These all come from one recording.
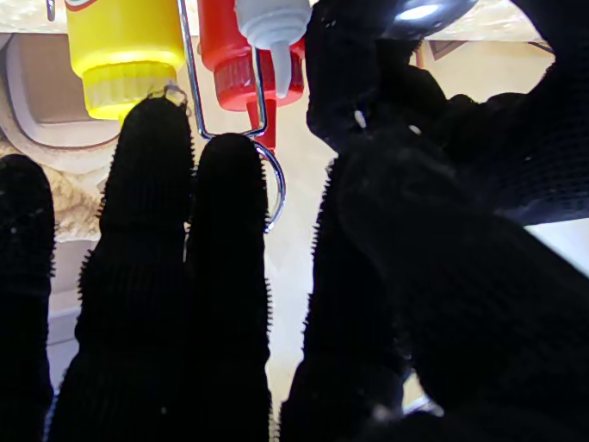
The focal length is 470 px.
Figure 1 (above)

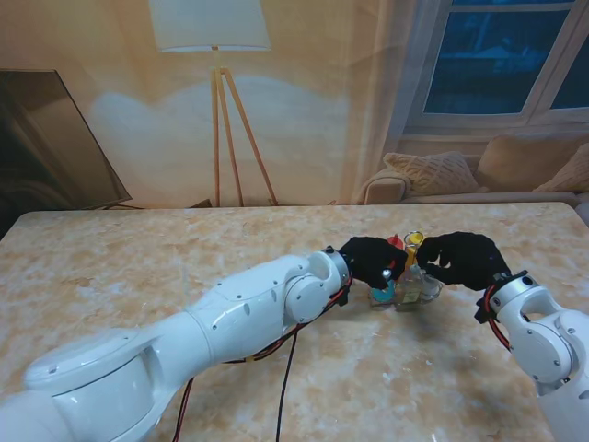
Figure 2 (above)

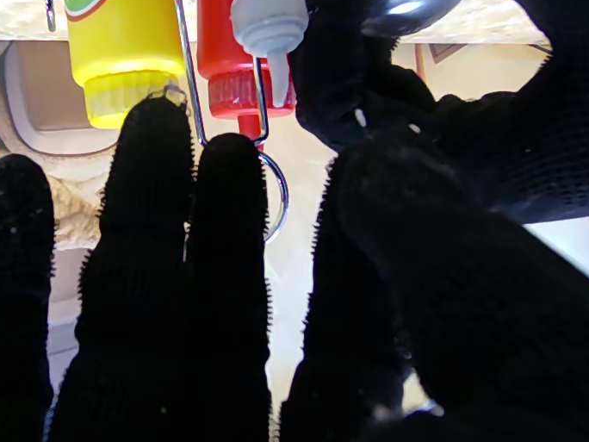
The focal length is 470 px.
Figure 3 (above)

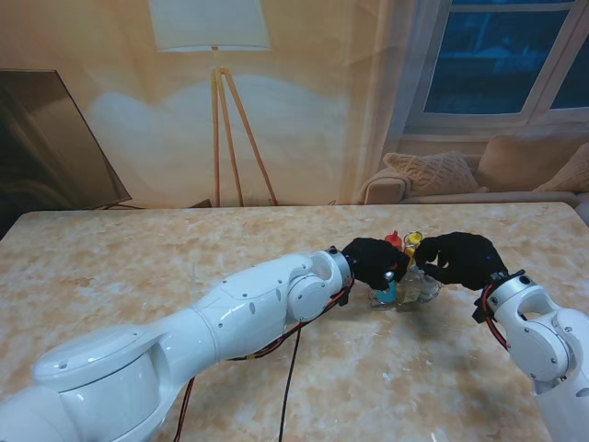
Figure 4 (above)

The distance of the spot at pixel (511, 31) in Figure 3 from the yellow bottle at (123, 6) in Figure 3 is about 0.66m.
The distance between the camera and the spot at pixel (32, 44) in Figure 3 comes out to 0.39m.
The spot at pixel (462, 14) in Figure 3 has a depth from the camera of 0.56m.
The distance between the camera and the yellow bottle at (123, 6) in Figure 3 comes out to 0.16m.
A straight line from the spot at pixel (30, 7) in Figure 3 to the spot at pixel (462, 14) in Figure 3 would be 0.46m long.
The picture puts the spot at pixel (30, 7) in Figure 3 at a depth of 0.33m.
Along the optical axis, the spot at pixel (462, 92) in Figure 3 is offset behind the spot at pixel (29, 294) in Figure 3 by 0.61m.
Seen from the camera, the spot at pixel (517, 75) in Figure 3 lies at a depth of 0.76m.
